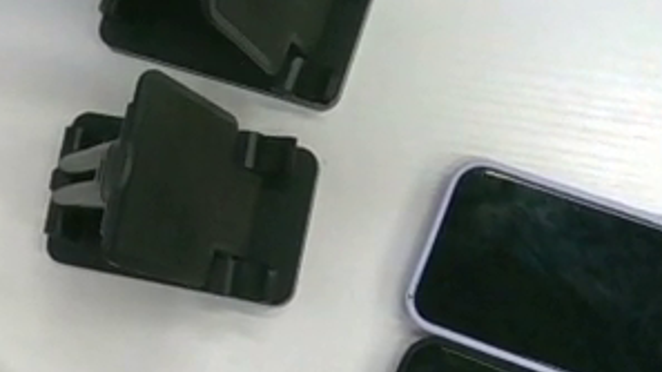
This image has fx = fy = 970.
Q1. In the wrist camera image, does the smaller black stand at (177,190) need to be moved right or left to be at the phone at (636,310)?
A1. right

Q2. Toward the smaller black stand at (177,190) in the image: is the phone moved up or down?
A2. up

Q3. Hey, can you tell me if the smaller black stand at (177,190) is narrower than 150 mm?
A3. Yes.

